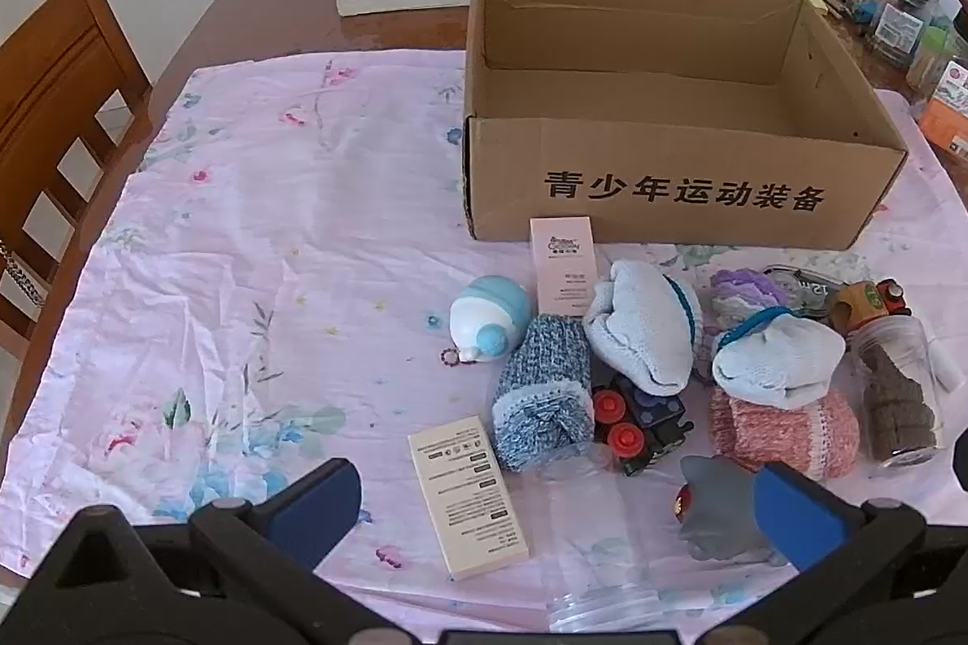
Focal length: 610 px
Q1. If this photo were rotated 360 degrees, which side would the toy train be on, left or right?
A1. right

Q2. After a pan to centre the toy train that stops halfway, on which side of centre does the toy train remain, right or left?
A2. right

